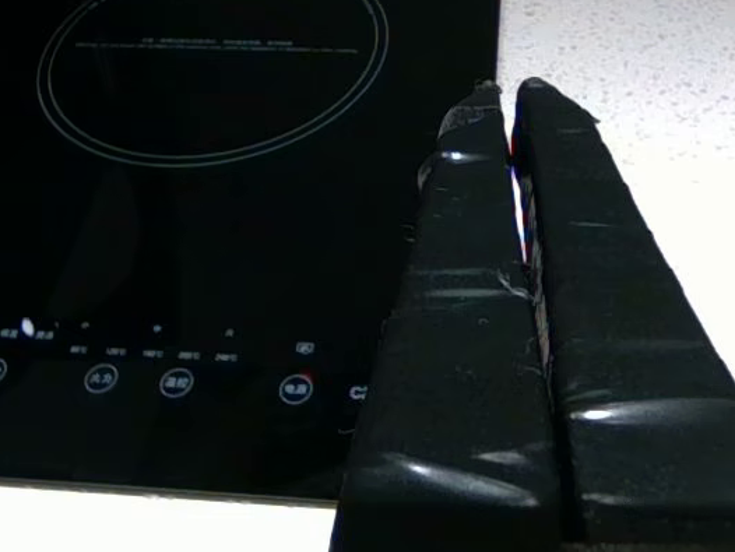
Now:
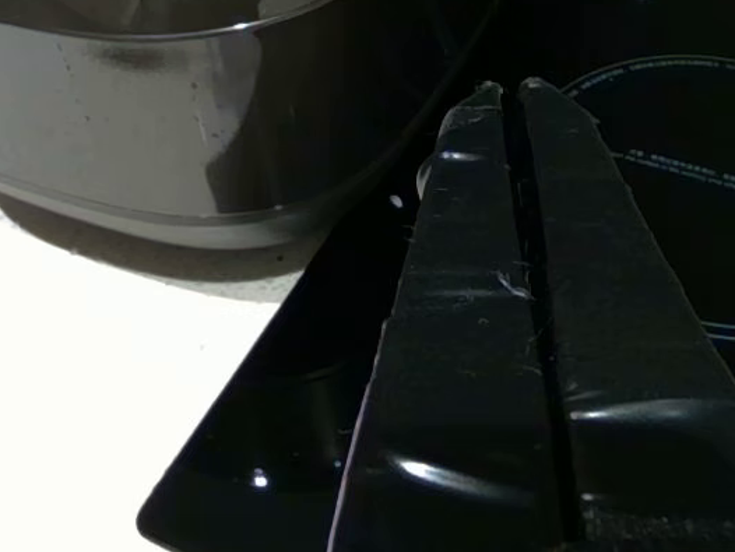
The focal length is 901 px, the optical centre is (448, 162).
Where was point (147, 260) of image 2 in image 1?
out of view
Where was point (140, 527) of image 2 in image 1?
out of view
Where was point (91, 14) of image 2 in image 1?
out of view
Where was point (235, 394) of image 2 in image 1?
out of view
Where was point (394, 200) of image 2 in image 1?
out of view
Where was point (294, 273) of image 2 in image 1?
out of view
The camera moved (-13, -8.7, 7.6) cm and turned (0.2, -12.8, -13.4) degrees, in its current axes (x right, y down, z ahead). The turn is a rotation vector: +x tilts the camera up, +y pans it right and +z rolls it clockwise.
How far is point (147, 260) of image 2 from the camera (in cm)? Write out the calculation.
Match in image 1: out of view, so can't triangulate
Estimated depth ≈ 41.8 cm
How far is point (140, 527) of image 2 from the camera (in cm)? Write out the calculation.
Match in image 1: out of view, so can't triangulate
Estimated depth ≈ 32.9 cm
